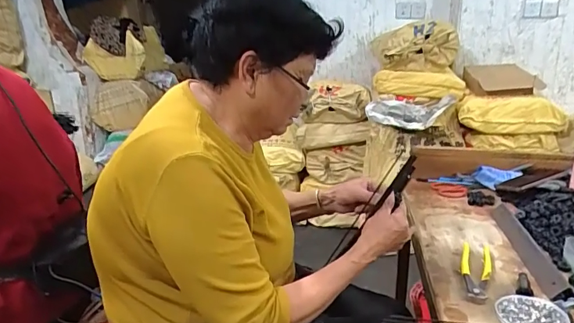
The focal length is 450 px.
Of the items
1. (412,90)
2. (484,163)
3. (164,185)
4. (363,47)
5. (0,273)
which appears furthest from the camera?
(363,47)

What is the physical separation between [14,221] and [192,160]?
43.2 cm

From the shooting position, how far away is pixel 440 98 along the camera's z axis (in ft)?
6.97

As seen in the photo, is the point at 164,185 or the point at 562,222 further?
the point at 562,222

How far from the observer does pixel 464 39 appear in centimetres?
248.8

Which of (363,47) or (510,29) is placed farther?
(363,47)

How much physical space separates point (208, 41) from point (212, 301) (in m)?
0.39

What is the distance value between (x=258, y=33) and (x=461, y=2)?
1.95 meters

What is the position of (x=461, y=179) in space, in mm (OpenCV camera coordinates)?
(421, 44, 1081)

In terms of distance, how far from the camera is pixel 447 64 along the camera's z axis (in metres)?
2.25

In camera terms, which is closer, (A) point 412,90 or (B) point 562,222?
(B) point 562,222

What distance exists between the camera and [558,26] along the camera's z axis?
7.419 feet

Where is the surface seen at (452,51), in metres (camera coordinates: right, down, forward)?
(0.810, -0.540, 2.188)

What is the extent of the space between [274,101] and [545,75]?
2.17 metres

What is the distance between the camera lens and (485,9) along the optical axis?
2.33 meters

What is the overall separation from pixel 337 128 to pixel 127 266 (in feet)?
5.57

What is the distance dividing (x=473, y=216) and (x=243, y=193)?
525mm

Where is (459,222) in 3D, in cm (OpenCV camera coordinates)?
(35.2, 12.4, 91.0)

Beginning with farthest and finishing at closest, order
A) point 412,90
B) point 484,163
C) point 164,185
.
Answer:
1. point 412,90
2. point 484,163
3. point 164,185

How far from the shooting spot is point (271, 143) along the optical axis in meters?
2.35

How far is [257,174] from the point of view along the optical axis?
80.0 centimetres

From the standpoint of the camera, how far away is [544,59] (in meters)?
2.30

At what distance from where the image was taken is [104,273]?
0.73 metres
